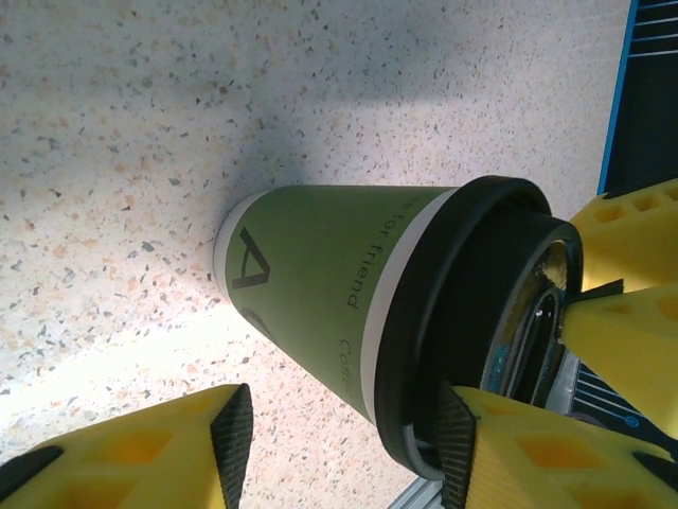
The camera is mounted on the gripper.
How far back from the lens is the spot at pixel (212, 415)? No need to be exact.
3 in
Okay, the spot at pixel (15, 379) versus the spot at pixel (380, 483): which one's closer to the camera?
the spot at pixel (15, 379)
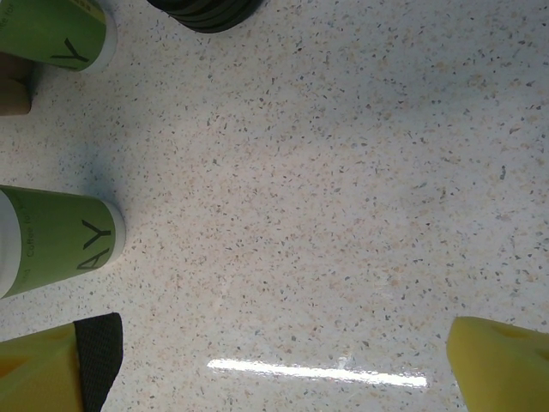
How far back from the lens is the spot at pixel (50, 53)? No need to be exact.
10 in
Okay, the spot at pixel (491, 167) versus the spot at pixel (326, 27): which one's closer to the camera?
the spot at pixel (491, 167)
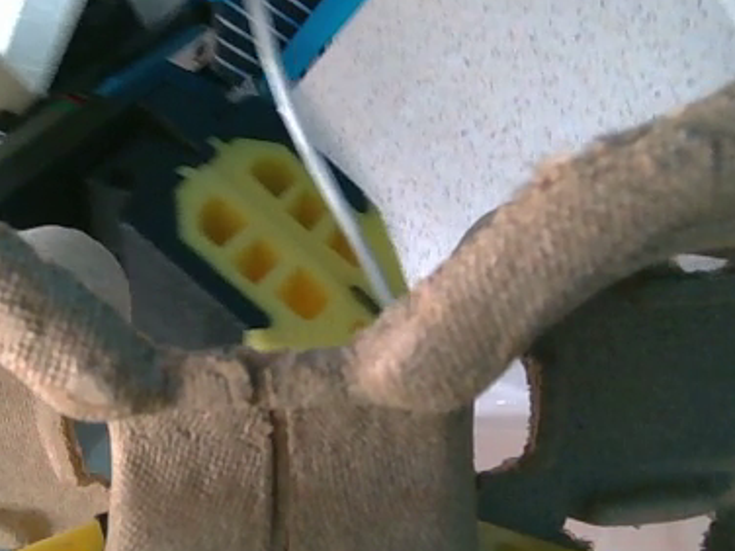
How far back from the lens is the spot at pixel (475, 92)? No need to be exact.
23 in
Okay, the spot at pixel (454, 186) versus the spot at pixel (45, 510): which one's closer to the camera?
the spot at pixel (45, 510)
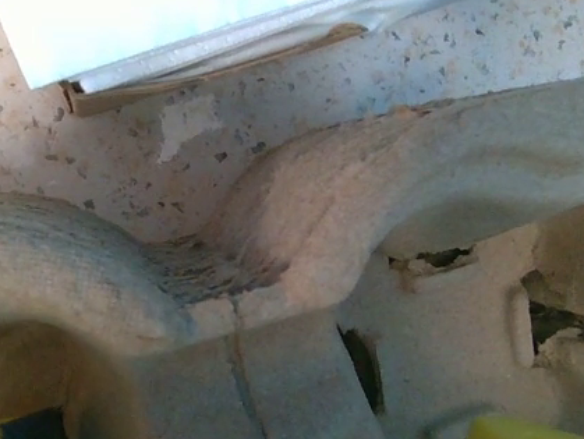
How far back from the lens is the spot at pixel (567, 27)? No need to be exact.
8 in
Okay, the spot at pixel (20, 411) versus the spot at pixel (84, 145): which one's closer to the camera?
the spot at pixel (20, 411)
